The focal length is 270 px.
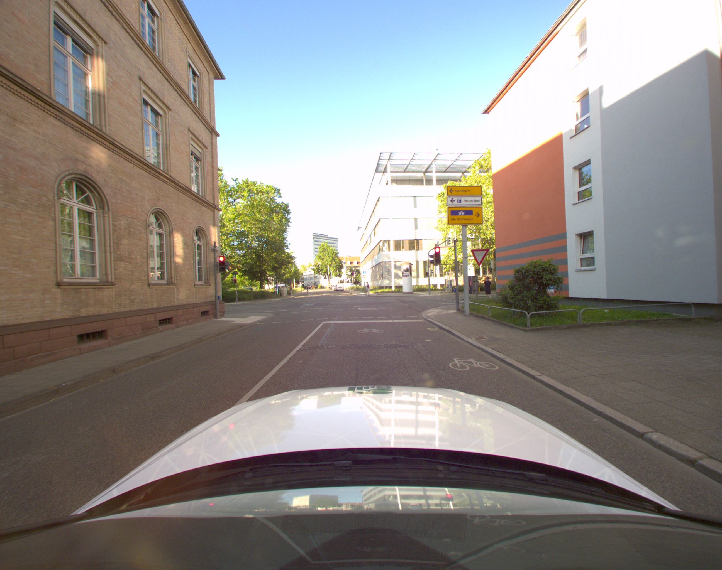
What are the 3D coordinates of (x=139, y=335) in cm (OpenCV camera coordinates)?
(-728, 165, 870)

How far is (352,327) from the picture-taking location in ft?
31.9

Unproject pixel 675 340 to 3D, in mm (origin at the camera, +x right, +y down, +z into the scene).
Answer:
(6455, 1169, 5635)

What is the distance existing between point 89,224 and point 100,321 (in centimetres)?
269

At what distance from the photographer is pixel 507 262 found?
16.1 meters

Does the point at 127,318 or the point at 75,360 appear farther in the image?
the point at 127,318

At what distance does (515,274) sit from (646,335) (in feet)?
12.0

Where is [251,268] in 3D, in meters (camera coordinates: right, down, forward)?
(-19.99, -2.48, 47.03)

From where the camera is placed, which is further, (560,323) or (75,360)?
(560,323)

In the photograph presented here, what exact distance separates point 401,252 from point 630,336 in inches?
1643

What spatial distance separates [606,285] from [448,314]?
19.2ft

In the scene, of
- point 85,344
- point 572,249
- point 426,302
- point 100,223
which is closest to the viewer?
point 85,344

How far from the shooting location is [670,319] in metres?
7.44

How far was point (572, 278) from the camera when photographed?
11617mm

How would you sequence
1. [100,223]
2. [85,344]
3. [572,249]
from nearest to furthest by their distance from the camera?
[85,344]
[100,223]
[572,249]

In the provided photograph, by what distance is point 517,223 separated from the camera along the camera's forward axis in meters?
15.0

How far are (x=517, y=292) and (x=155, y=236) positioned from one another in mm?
13553

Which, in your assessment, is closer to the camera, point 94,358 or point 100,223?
point 94,358

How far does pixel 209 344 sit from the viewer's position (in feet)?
26.5

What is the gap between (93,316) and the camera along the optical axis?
725 centimetres

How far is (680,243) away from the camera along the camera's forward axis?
7.90 metres

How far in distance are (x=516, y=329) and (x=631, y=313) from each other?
11.0ft

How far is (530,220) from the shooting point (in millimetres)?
13988
